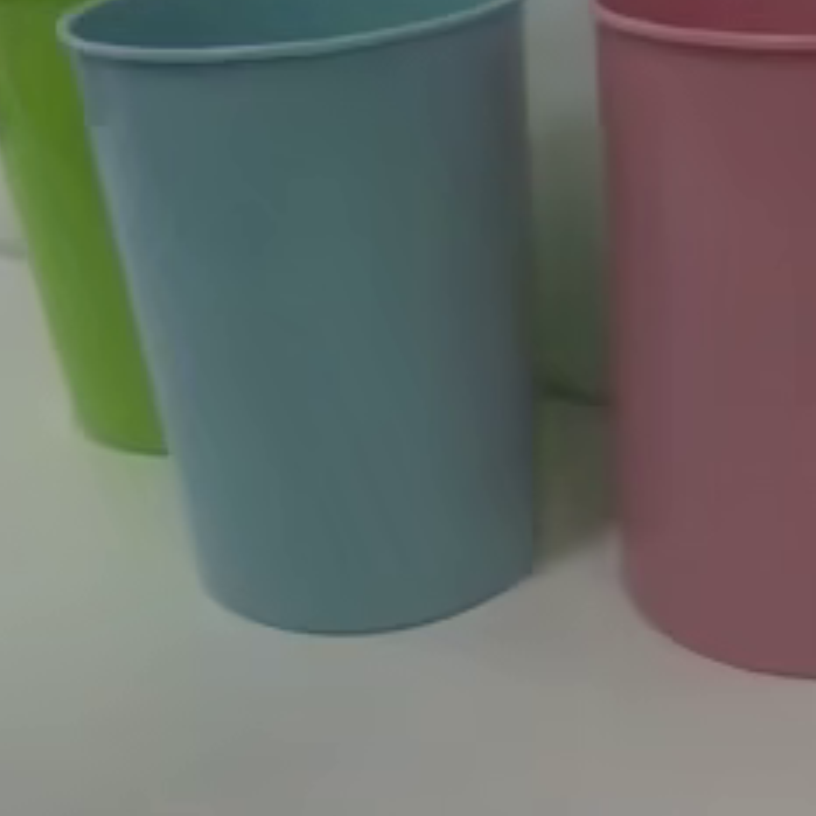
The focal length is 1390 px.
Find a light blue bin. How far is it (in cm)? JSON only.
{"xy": [320, 236], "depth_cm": 44.5}
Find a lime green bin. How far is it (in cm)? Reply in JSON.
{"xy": [12, 8], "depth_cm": 56.2}
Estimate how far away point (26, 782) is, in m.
0.47
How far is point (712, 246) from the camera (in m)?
0.42
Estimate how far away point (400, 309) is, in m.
0.47
